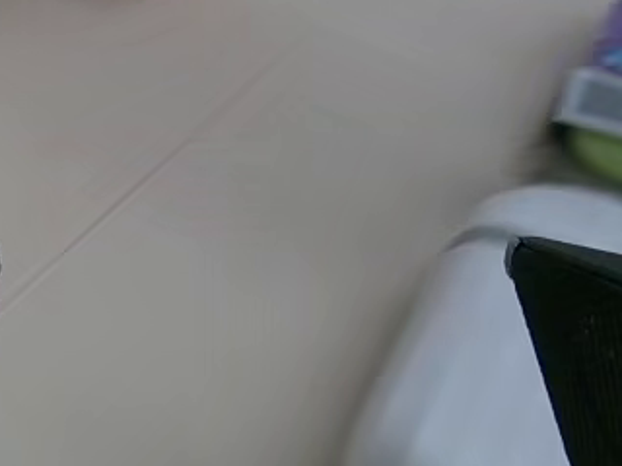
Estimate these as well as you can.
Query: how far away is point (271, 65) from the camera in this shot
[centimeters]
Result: 30.2
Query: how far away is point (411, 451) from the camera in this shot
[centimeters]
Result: 14.6
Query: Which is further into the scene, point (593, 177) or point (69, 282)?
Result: point (593, 177)
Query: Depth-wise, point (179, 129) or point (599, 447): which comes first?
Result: point (599, 447)
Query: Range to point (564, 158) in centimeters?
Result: 27.5
